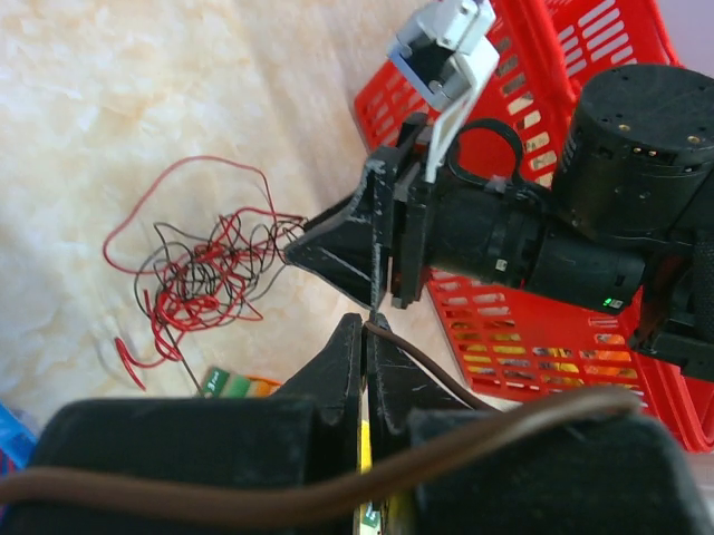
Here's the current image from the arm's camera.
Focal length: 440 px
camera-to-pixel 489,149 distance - 38 centimetres
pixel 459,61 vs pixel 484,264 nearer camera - pixel 459,61
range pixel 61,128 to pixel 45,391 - 19 centimetres
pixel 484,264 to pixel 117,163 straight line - 30 centimetres
